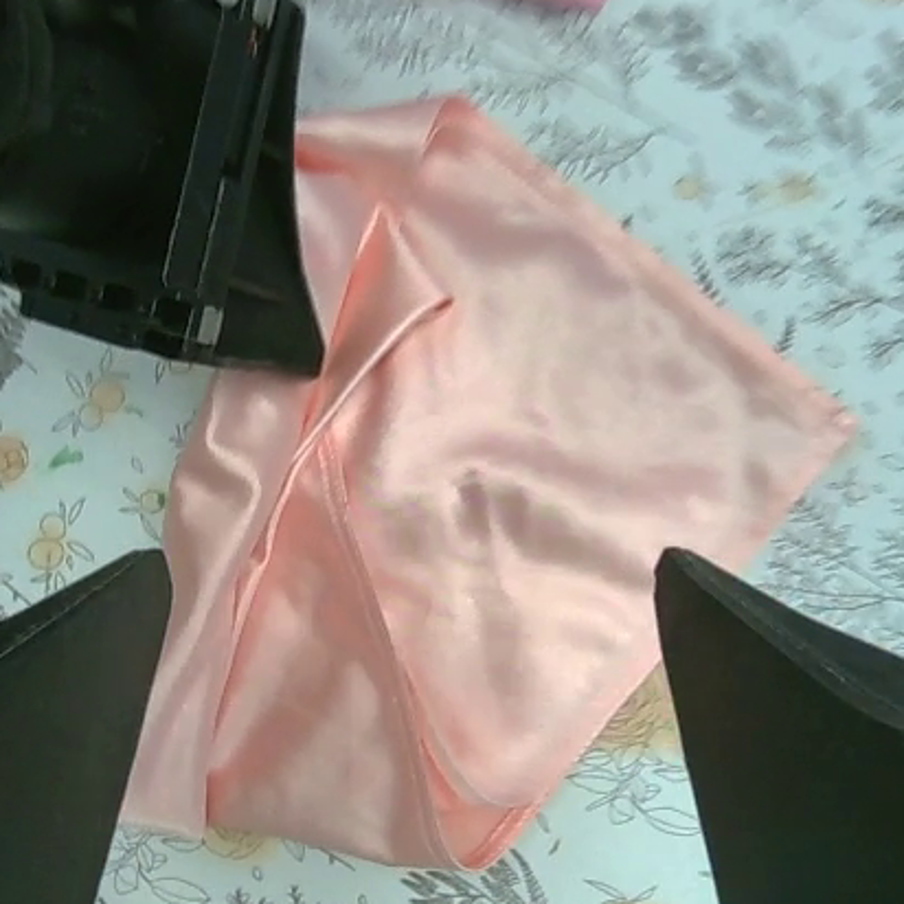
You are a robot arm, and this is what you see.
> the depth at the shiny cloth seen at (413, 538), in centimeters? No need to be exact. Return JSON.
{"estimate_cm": 31}
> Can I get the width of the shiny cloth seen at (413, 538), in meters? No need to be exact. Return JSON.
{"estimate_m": 0.18}
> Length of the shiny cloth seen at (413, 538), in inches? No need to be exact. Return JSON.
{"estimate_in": 11}
